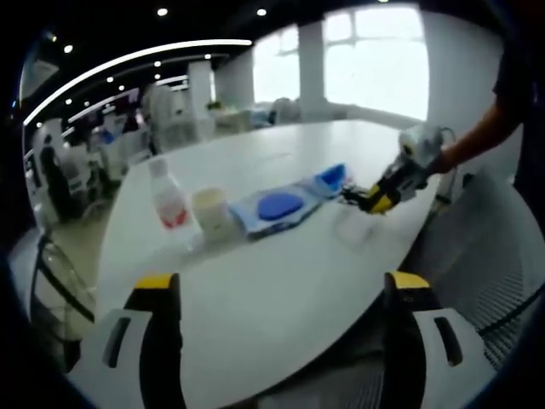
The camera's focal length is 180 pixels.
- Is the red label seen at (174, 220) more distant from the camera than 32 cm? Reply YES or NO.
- NO
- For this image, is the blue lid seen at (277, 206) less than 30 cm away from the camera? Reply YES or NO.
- NO
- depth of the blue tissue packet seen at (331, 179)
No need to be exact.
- Roughly 48 cm.
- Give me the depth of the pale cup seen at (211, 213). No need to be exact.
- I'd estimate 29 cm.
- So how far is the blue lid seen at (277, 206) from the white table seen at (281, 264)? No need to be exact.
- Somewhere around 15 cm.
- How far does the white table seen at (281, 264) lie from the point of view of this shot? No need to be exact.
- The camera is 28 cm from the white table seen at (281, 264).
